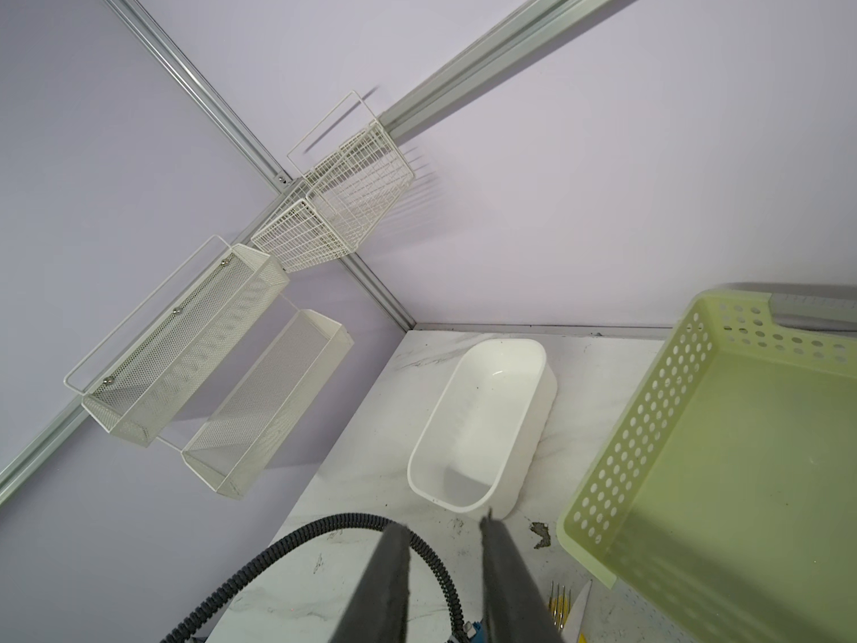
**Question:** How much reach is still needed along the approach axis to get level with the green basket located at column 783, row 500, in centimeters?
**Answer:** 16.6 cm or so.

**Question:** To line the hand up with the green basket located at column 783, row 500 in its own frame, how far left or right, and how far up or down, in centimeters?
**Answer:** The gripper should go 29.9 cm to the right and 19.0 cm down.

